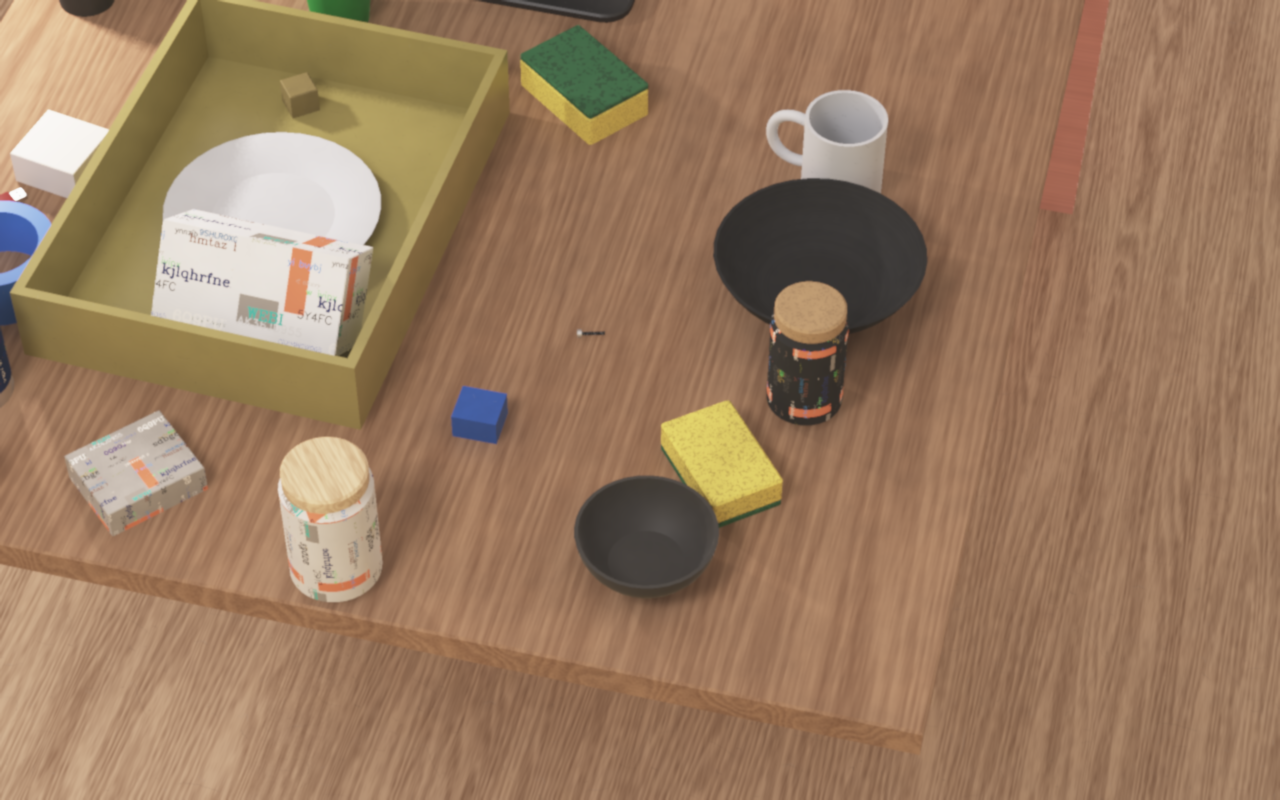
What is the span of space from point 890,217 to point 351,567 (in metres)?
0.586

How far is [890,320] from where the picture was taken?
2357 mm

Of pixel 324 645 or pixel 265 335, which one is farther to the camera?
pixel 324 645

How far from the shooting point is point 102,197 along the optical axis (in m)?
2.395

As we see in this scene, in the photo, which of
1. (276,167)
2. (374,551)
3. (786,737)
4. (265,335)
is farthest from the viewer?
(786,737)

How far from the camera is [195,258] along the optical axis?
2.279 metres

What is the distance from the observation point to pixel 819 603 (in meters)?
2.156

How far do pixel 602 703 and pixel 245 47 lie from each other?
35.83 inches

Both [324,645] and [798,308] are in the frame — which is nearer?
[798,308]

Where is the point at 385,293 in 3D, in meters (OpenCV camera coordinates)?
(-0.209, -0.087, 2.271)

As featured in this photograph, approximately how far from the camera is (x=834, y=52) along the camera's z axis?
2.584m

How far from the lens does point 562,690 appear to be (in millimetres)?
3094

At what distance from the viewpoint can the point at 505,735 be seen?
3.053 metres

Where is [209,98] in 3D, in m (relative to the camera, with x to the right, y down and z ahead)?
(-0.395, -0.276, 2.533)

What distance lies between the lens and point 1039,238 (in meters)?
3.570

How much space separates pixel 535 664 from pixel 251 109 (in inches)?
26.37

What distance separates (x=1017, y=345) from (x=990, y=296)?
1.083 m
